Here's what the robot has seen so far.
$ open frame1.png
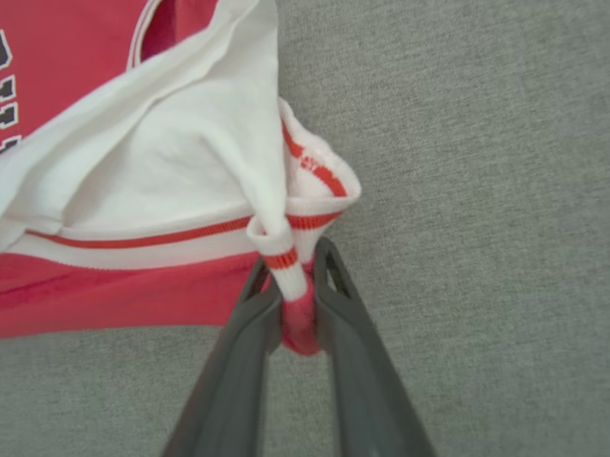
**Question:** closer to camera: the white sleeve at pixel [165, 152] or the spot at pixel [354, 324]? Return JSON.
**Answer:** {"estimate": "spot at pixel [354, 324]"}

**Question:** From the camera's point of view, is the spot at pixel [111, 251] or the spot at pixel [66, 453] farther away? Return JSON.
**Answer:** {"estimate": "spot at pixel [66, 453]"}

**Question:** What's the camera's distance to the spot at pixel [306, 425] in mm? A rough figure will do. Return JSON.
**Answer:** {"estimate_mm": 129}

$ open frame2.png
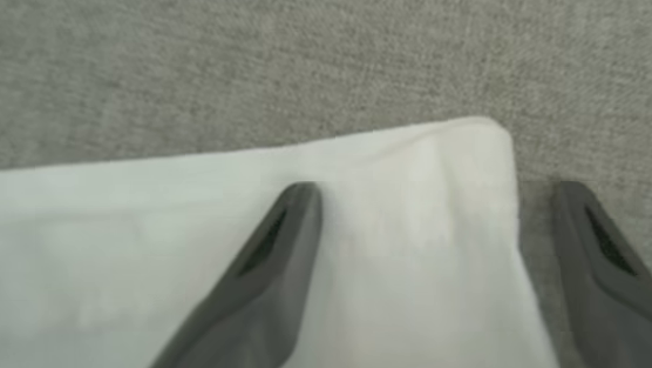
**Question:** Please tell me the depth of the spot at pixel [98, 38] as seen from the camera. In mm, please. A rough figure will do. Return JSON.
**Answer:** {"estimate_mm": 99}

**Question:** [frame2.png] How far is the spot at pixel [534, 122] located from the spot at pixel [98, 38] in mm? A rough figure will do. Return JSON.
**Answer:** {"estimate_mm": 73}

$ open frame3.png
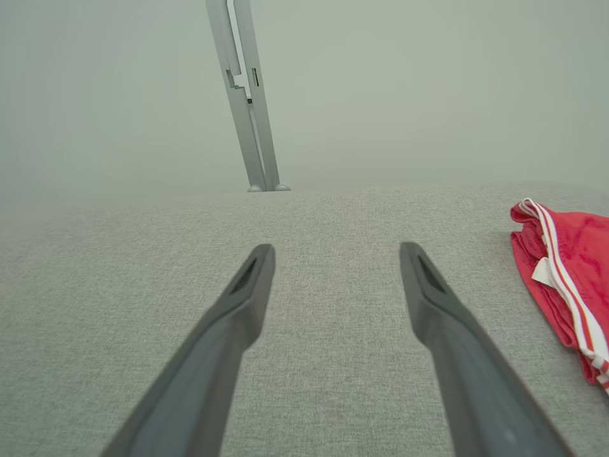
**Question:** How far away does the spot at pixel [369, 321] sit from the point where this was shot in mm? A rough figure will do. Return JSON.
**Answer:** {"estimate_mm": 236}

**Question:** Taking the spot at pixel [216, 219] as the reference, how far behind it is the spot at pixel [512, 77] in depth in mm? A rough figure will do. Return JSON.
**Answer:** {"estimate_mm": 184}

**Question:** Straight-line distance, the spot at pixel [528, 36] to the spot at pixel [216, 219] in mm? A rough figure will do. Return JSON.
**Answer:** {"estimate_mm": 644}

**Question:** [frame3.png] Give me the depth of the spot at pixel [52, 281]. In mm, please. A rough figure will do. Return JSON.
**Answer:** {"estimate_mm": 325}

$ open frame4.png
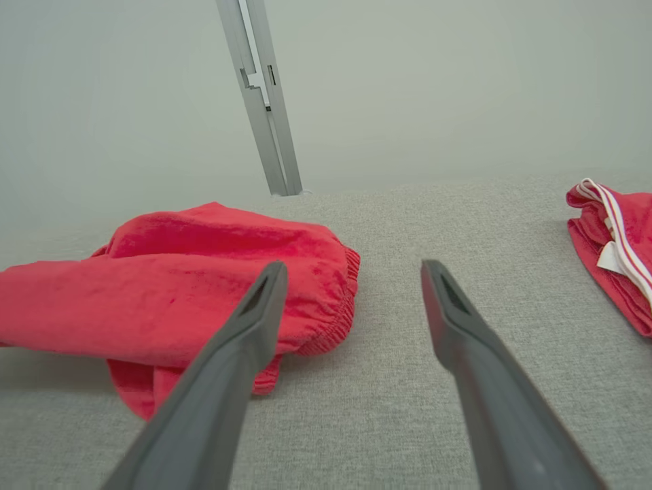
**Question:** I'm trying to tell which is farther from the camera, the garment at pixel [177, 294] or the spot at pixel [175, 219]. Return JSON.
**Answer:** {"estimate": "spot at pixel [175, 219]"}

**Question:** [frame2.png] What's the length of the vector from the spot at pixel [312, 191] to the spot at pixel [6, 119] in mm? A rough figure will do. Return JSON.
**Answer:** {"estimate_mm": 49}

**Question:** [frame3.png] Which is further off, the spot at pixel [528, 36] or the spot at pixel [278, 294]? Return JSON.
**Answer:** {"estimate": "spot at pixel [528, 36]"}

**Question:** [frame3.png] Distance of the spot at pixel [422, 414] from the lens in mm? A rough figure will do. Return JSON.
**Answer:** {"estimate_mm": 181}

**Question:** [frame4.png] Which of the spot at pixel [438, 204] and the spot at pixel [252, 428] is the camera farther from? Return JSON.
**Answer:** {"estimate": "spot at pixel [438, 204]"}

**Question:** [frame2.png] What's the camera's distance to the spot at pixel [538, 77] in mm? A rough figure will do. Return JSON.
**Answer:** {"estimate_mm": 94}

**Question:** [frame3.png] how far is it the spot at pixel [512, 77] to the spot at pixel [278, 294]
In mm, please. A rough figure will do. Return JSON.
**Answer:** {"estimate_mm": 638}

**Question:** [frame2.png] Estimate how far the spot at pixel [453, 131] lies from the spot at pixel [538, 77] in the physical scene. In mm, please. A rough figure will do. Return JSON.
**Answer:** {"estimate_mm": 18}

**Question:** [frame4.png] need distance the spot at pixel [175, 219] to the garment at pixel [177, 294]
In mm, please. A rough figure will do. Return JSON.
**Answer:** {"estimate_mm": 63}

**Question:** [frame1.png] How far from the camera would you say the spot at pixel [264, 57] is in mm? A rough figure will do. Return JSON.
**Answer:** {"estimate_mm": 115}

